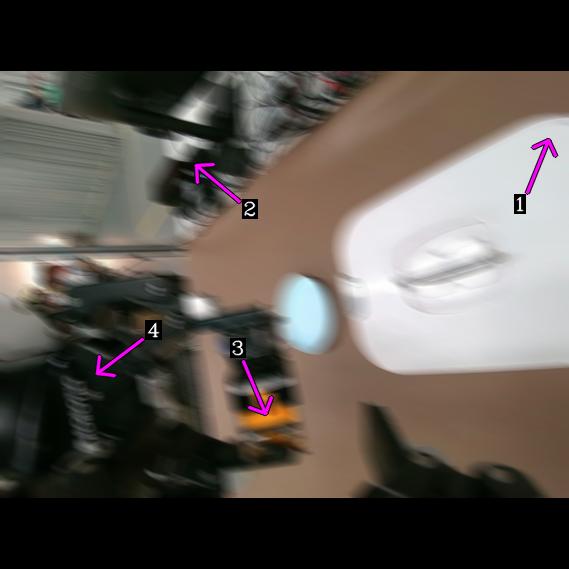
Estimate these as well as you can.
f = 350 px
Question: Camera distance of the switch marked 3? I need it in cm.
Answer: 16.7

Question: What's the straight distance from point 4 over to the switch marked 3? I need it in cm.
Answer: 9.3

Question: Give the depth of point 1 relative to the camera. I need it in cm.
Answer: 32.2

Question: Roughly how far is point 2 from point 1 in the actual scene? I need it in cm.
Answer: 105.0

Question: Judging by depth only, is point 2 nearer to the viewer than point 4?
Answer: Nope.

